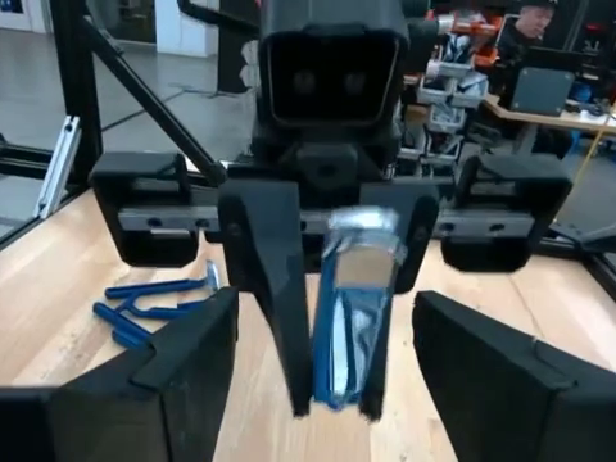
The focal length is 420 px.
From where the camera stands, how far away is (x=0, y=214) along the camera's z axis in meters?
2.012

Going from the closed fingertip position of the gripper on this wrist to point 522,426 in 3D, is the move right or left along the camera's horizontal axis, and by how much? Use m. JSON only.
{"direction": "right", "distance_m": 0.030}

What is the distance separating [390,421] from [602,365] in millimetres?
239

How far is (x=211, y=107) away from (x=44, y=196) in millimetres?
3785

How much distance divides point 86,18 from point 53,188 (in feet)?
0.729

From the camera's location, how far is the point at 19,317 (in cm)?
36.6

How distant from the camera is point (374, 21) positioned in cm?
14.4

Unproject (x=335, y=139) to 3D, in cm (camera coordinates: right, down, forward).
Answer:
(1.1, -3.9, 17.7)

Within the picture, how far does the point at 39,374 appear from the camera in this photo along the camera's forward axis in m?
0.317

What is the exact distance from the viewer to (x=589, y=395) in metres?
0.057

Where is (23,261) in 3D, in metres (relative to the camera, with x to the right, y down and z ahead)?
(-0.317, 0.034, 0.439)

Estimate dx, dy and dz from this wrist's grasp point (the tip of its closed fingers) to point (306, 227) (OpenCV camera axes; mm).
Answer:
(-5, -20, 70)

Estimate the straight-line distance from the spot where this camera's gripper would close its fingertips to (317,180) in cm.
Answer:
7.7

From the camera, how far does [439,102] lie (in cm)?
204.1

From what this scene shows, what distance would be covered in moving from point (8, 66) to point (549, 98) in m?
4.715

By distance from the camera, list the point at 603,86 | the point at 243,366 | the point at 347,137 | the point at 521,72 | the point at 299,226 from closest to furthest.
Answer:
the point at 299,226 < the point at 347,137 < the point at 243,366 < the point at 521,72 < the point at 603,86

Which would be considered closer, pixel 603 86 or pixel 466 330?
pixel 466 330

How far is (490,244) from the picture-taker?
19.4 centimetres

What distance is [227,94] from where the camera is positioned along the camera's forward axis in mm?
4474

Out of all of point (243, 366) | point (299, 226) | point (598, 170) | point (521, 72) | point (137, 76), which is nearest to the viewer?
point (299, 226)

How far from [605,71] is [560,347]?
223.1cm

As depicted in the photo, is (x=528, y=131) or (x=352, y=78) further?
(x=528, y=131)

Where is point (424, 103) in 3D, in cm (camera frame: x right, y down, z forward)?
(57.3, -63.5, 210.4)

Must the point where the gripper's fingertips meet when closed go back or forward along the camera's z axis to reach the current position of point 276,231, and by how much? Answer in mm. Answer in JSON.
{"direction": "forward", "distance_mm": 40}

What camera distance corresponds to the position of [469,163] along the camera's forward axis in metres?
0.169

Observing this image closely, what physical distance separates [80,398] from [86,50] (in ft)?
2.018

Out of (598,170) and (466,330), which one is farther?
(598,170)
